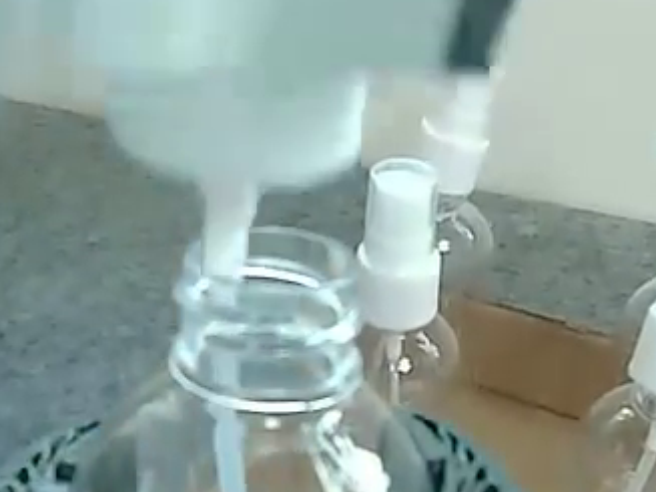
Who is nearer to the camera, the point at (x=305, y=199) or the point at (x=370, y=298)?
The point at (x=370, y=298).
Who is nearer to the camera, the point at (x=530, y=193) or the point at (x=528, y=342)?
The point at (x=528, y=342).
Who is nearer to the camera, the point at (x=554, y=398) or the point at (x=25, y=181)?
The point at (x=554, y=398).
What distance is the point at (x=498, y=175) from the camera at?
Approx. 19.2 inches.
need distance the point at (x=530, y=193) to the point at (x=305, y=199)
Approx. 4.7 inches.
